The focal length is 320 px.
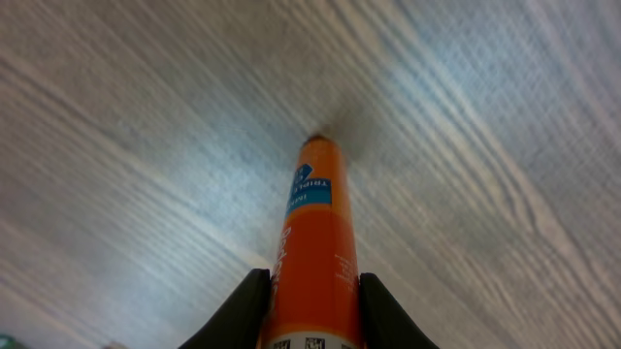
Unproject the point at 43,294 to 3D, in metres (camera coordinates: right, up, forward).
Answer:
(-0.226, -0.100, 0.262)

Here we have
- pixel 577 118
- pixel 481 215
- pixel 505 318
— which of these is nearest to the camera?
pixel 577 118

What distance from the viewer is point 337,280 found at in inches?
3.19

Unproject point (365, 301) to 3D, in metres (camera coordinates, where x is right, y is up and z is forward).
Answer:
(0.013, -0.031, 0.077)

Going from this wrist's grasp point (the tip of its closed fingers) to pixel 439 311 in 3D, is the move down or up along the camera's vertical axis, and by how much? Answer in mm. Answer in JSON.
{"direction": "down", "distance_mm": 64}

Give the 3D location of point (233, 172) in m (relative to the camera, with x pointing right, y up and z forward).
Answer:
(-0.047, 0.002, 0.190)

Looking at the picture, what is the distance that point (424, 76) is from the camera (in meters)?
0.155

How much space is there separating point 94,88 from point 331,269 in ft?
0.570

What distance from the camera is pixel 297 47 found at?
0.155 m

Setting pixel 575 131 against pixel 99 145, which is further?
pixel 99 145

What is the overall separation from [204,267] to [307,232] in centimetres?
15.9

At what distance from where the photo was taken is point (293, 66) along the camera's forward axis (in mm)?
159

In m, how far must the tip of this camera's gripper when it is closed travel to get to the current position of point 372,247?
0.117

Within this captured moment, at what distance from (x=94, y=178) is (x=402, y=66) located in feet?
0.656

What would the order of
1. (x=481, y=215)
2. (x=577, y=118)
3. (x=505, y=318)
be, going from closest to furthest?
1. (x=577, y=118)
2. (x=481, y=215)
3. (x=505, y=318)

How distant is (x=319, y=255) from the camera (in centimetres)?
8.8

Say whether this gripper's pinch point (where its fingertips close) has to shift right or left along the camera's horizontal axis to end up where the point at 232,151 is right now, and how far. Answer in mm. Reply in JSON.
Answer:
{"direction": "left", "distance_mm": 45}

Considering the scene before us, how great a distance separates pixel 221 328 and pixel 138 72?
0.158m

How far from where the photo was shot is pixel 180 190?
20.0 centimetres

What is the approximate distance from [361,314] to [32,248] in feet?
0.911

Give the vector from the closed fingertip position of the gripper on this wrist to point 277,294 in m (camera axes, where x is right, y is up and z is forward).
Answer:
(-0.008, 0.003, -0.014)

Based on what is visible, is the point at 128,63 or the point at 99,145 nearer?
the point at 128,63

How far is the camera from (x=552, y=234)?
7.34 inches

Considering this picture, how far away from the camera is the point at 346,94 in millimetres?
163

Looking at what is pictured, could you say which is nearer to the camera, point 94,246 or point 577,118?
point 577,118

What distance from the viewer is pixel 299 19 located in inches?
5.89
